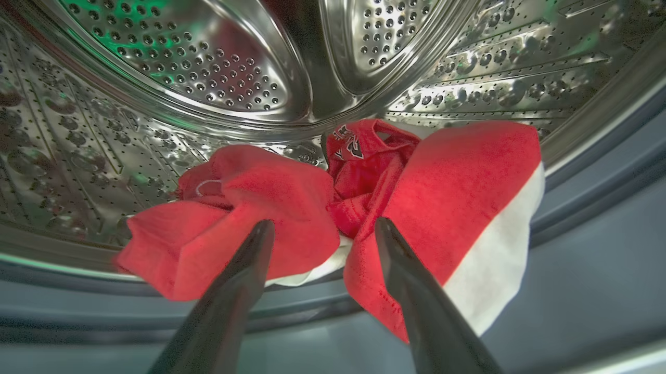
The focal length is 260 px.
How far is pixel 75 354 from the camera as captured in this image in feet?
0.366

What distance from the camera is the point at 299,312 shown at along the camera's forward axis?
0.169 m

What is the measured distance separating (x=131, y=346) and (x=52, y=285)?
0.051 m

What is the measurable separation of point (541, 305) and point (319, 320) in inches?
4.93

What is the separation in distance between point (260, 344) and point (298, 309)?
0.031 m

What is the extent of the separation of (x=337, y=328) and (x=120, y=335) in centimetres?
12.2

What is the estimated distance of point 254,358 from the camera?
0.151m

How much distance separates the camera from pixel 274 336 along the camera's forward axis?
160mm

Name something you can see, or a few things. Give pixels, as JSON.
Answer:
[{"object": "perforated steel drum", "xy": [208, 67]}, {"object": "clothes", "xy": [457, 182]}]

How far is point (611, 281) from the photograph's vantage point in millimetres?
105

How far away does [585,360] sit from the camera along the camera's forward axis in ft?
0.344

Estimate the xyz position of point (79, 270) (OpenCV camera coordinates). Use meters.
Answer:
(-0.144, 0.051, 0.137)

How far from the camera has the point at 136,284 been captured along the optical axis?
15.4 centimetres

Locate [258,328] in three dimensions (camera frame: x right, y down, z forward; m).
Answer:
(-0.047, 0.095, 0.162)

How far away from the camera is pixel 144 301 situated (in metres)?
0.150
